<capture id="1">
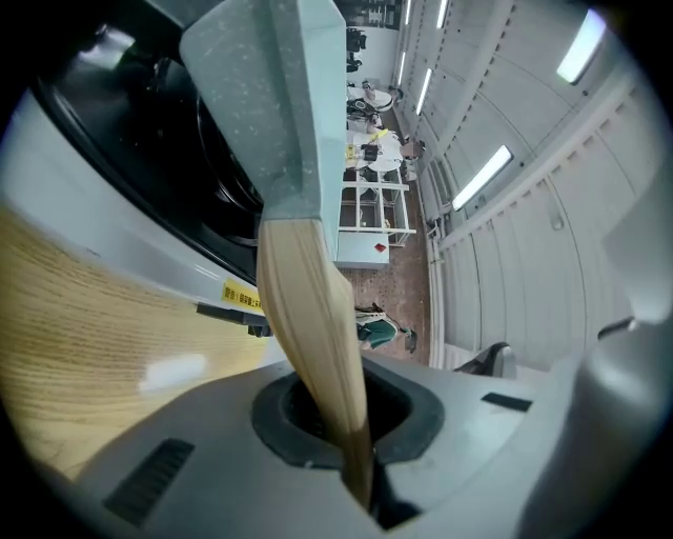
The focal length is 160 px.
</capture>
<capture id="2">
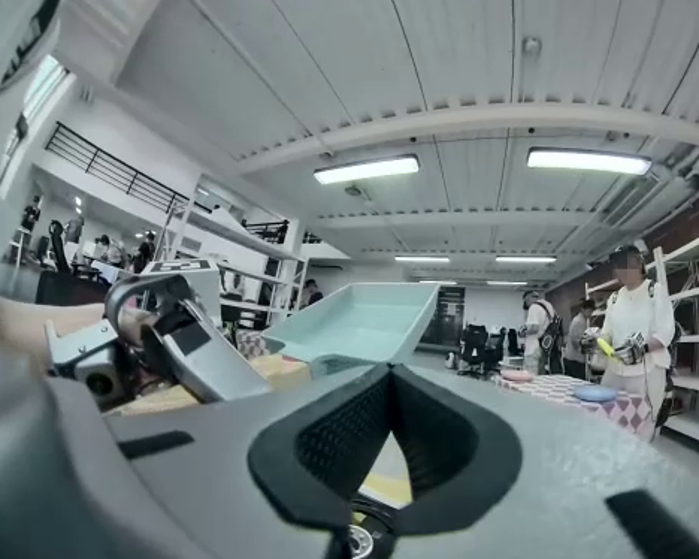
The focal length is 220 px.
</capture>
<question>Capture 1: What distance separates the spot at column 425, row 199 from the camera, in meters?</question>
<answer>3.16 m</answer>
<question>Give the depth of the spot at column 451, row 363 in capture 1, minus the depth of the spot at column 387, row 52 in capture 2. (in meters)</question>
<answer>1.23 m</answer>
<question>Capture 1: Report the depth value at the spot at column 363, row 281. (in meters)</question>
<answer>3.04 m</answer>
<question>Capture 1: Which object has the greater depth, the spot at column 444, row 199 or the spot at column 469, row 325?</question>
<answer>the spot at column 444, row 199</answer>
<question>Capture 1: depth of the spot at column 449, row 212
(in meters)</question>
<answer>2.72 m</answer>
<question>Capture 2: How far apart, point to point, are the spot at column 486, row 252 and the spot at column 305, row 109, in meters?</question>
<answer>4.62 m</answer>
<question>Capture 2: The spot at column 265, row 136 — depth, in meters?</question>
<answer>2.38 m</answer>
